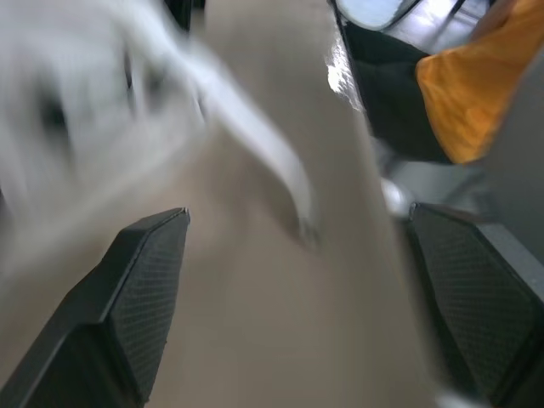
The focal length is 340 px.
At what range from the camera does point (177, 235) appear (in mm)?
94

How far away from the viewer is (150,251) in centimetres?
7.3

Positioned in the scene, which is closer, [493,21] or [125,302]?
[125,302]

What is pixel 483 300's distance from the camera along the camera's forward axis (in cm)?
6.9

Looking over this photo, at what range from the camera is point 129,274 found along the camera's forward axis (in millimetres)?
64

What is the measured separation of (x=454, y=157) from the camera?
81.3 centimetres

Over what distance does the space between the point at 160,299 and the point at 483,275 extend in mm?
70

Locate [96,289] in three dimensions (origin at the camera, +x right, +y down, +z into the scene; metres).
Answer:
(-0.032, 0.016, 0.061)

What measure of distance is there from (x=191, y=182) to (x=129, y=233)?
0.11 meters

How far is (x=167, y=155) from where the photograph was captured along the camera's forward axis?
0.612 ft

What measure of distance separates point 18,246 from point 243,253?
0.307 ft

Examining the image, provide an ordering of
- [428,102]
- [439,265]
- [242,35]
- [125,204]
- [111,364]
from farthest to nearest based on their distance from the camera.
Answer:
[428,102]
[242,35]
[125,204]
[439,265]
[111,364]

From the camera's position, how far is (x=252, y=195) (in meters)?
0.19

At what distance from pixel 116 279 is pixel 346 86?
272 millimetres

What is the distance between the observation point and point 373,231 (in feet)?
0.64

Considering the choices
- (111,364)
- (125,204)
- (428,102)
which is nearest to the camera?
(111,364)

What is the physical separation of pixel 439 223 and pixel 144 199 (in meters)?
0.13

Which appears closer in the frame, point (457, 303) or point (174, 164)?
point (457, 303)

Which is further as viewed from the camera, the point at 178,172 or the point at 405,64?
the point at 405,64

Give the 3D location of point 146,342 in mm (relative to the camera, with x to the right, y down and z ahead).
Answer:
(-26, 29, 69)

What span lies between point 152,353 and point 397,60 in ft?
3.18

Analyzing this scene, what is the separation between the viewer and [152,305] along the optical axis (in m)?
0.07

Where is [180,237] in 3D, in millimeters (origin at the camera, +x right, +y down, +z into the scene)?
(-27, 11, 98)
